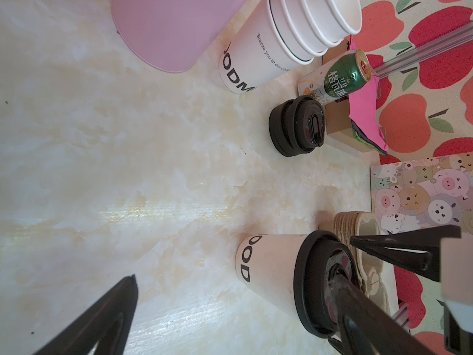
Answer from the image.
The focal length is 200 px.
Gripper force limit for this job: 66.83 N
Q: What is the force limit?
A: 66.83 N
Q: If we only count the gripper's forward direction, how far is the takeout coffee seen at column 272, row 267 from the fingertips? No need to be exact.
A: 8 cm.
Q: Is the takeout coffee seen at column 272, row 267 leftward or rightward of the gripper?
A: Right.
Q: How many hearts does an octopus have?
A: An octopus has three hearts.
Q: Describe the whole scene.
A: A pale, marbled tabletop holds white paper cups with dark lettering, one of them with a black lid near the gripper. Stacked cups, loose black lids, a green and white can and a pink object sit toward the top. Fruit-patterned and cartoon animal-patterned surfaces are visible on the right.
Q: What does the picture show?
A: A wrist-camera view of a gripper near a lidded white paper cup on a pale tabletop, with more cups, black lids and a can nearby.
